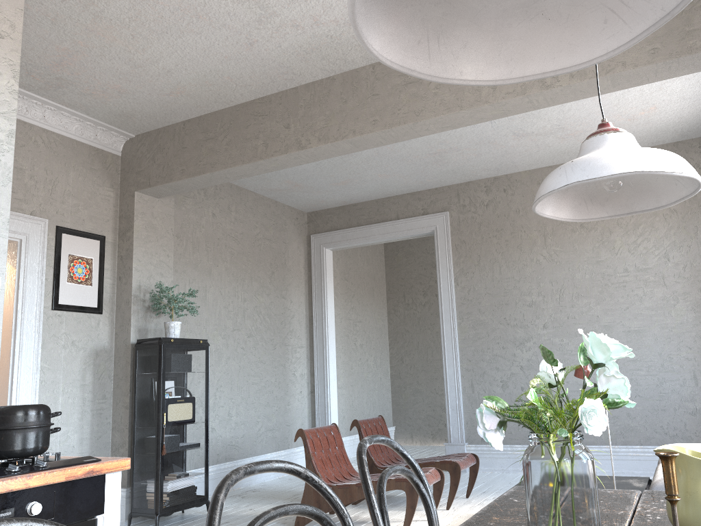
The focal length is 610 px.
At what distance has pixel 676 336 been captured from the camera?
5.96 meters

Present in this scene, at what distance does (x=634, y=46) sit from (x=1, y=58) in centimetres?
327

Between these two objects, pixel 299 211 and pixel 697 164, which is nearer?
pixel 697 164

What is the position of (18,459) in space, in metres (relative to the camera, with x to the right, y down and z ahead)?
(-1.05, 0.58, 1.78)

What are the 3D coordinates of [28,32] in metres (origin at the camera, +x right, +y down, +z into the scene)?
(-2.20, -1.45, 3.82)

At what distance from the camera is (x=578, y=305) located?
21.1 feet

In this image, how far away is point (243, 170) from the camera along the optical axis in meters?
4.95

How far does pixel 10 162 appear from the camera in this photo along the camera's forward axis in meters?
2.49

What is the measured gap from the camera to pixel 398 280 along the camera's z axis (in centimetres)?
1004

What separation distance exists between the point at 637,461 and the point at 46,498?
18.5 ft

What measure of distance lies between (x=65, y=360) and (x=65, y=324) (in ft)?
0.93

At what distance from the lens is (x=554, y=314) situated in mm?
6524

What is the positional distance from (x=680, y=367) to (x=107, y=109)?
571 cm

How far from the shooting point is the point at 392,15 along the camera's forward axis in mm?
745

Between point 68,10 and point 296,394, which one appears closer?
point 68,10

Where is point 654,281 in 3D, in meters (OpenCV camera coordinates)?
(2.81, 0.18, 6.12)

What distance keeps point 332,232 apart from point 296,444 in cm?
269

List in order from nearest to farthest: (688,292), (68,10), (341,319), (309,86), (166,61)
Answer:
(68,10) → (166,61) → (309,86) → (688,292) → (341,319)

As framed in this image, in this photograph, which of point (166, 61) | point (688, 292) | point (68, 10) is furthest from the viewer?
point (688, 292)

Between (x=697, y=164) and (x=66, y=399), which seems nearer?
(x=66, y=399)

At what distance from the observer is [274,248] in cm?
743

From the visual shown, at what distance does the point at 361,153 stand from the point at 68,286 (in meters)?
2.95

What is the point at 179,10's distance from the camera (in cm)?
367
